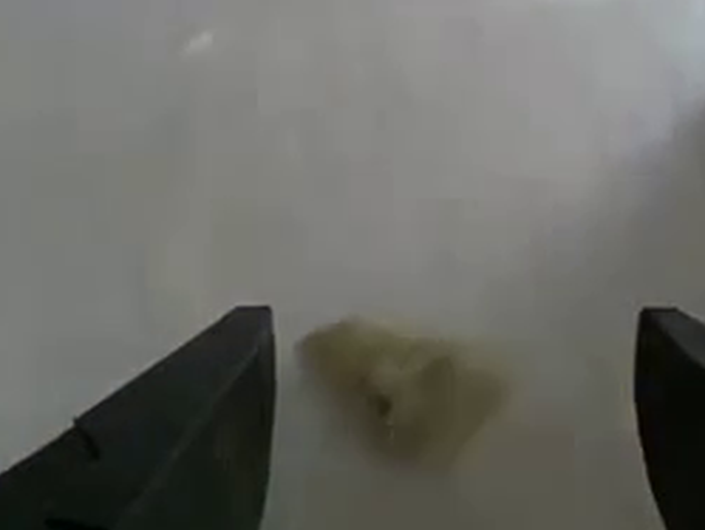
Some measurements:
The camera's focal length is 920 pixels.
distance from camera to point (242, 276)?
12.4 cm

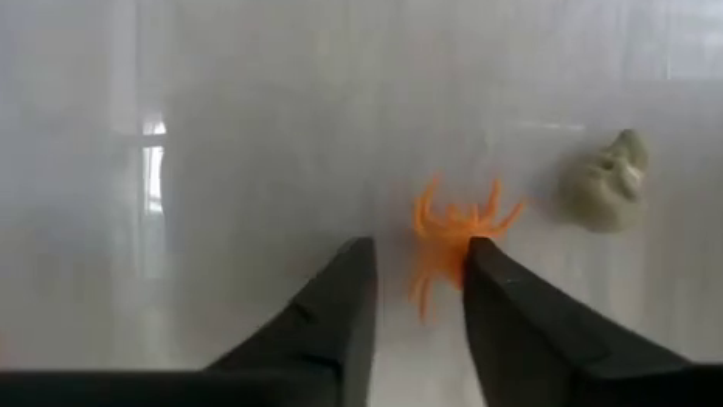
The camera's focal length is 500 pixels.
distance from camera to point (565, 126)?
11.0 cm

